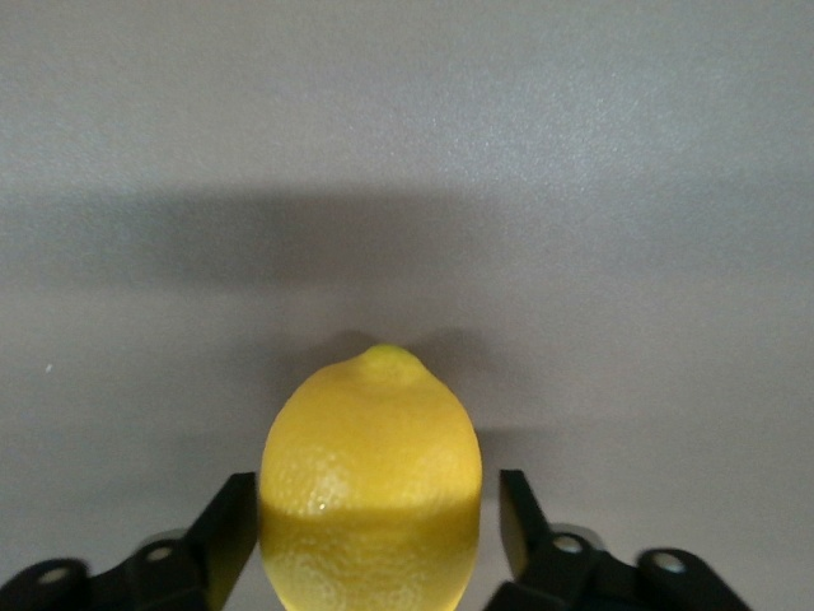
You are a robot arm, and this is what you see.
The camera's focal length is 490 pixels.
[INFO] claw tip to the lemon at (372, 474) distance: 4.9 centimetres.
